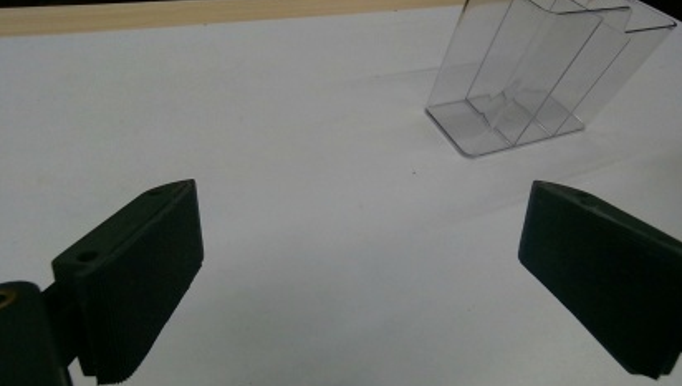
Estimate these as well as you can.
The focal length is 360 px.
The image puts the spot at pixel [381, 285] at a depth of 18 cm.
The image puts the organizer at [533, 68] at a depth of 21 cm.
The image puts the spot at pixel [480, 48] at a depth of 22 cm.
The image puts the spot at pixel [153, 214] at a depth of 8 cm.
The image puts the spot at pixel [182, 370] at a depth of 15 cm.
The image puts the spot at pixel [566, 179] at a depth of 25 cm.
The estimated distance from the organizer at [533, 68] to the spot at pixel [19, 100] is 32 cm.
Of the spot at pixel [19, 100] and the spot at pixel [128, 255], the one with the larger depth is the spot at pixel [19, 100].
